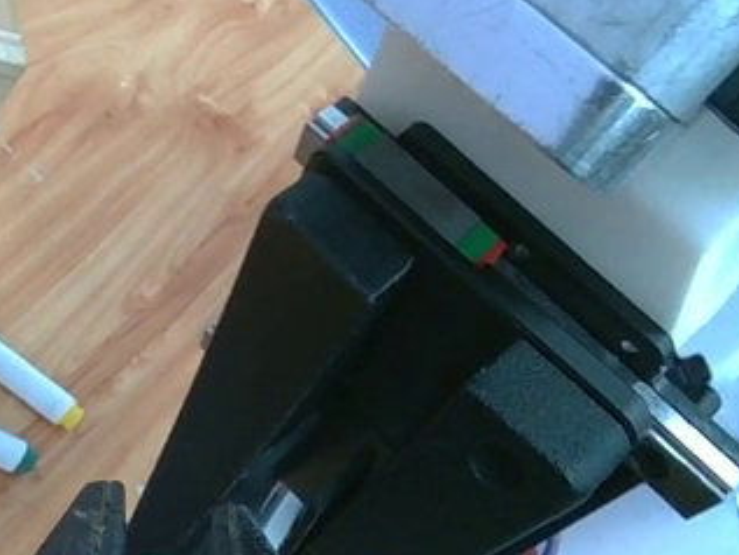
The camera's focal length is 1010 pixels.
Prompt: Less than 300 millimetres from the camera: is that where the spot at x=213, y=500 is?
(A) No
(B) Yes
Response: B

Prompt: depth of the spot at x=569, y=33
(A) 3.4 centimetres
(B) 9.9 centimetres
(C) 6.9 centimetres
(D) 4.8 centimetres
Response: B

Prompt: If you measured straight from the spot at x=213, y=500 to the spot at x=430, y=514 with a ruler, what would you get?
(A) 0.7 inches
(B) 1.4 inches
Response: B

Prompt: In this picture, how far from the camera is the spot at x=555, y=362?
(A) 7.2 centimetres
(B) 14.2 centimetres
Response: B

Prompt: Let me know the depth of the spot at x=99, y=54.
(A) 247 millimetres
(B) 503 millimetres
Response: B

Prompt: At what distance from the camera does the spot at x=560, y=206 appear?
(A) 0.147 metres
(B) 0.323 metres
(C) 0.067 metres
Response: A

